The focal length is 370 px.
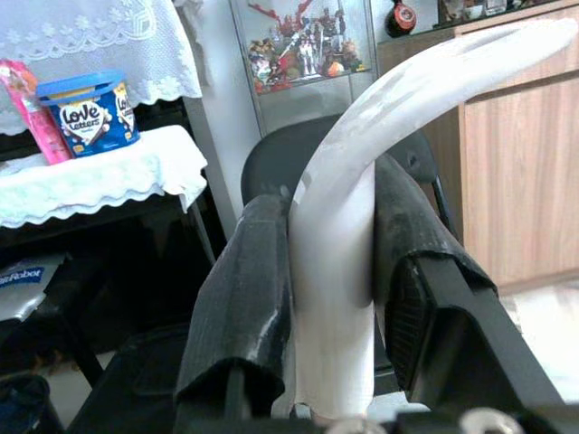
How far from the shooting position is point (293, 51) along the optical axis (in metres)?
1.04

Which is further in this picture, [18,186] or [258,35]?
[258,35]

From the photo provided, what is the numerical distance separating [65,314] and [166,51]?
2.270ft

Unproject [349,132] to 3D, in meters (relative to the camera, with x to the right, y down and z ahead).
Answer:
(0.010, -0.014, 0.062)

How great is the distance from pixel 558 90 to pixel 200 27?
1.06 metres

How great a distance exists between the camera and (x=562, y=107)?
901mm

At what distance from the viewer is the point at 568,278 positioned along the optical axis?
3.533 feet

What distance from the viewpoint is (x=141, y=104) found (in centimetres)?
98.0

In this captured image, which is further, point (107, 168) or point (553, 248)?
point (553, 248)

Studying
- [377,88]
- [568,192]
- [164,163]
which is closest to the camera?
[377,88]

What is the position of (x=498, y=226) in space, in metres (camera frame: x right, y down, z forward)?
(0.583, 0.032, 1.003)

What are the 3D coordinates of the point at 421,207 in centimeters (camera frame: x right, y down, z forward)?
(2.6, -0.1, 7.0)

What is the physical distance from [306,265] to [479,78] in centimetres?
4.6

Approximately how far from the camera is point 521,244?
3.366ft

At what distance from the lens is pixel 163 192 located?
797 millimetres

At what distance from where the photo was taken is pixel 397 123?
60 mm

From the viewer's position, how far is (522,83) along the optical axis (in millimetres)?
879

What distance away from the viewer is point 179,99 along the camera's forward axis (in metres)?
0.99

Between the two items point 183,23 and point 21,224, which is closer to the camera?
point 21,224

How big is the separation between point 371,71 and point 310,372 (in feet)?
3.65

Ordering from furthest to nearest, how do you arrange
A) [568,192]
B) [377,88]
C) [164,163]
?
[568,192] > [164,163] > [377,88]

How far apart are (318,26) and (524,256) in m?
0.89

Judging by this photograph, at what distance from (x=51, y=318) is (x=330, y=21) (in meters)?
1.05
